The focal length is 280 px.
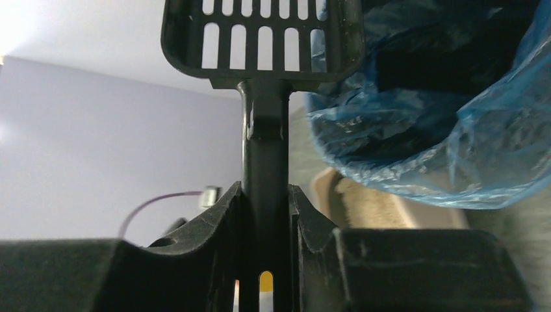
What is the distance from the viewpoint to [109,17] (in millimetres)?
590

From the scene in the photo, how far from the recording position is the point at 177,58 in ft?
0.46

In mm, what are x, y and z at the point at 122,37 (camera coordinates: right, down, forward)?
(-375, -277, 661)

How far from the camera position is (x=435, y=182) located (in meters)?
0.15

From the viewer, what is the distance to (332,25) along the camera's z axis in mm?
163

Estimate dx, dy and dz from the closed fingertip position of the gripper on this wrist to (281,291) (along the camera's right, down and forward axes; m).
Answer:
(0.006, 0.038, -0.032)

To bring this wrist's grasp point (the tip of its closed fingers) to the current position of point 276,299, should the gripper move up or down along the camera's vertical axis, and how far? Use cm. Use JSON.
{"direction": "down", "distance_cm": 4.1}

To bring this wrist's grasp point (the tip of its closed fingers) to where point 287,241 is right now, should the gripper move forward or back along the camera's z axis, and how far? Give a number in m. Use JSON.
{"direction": "back", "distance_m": 0.028}

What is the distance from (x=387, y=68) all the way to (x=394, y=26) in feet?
0.14

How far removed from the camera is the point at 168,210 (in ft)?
2.89

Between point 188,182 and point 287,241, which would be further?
point 188,182

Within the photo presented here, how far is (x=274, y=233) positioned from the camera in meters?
0.12

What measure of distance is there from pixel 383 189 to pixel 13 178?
0.96 metres

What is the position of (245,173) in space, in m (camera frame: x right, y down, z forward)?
(-0.016, 0.009, 0.128)

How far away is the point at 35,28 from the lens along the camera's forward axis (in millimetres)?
639

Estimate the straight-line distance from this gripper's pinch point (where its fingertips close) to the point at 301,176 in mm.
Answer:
767

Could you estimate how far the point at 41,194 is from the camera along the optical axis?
0.76 m

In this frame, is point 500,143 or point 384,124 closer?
point 500,143

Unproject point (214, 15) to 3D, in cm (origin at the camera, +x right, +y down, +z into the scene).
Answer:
(-3.7, -7.8, 15.7)

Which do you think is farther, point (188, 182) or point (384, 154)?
point (188, 182)

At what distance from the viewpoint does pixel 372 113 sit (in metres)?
0.25

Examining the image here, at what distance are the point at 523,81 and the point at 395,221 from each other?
0.44 metres

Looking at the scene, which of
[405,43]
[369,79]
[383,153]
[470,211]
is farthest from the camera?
[470,211]

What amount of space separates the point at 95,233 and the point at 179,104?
0.46 metres

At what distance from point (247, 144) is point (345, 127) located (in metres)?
0.15

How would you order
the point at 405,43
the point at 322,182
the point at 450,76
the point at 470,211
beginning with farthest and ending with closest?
the point at 322,182, the point at 470,211, the point at 450,76, the point at 405,43

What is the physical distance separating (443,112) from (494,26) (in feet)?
0.46
